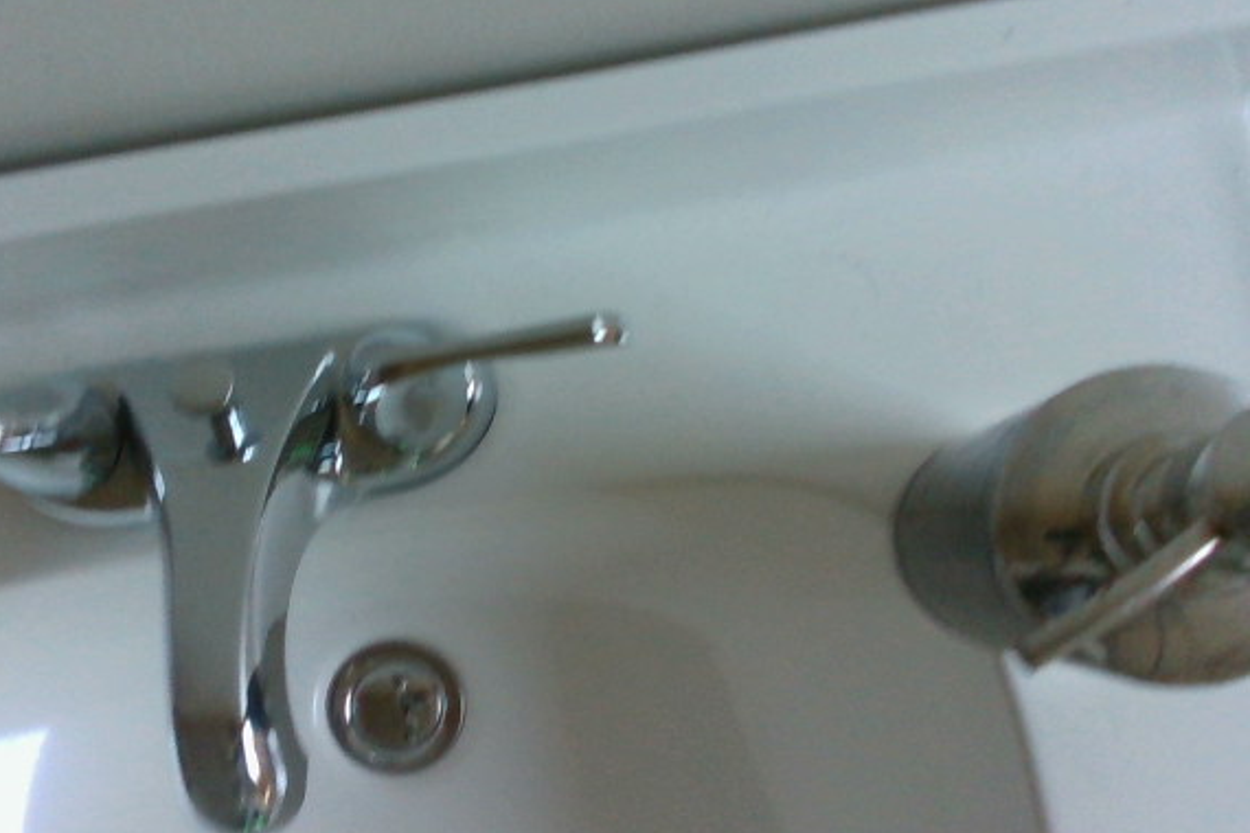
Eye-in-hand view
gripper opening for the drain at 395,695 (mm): 36
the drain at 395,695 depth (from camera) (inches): 14.8
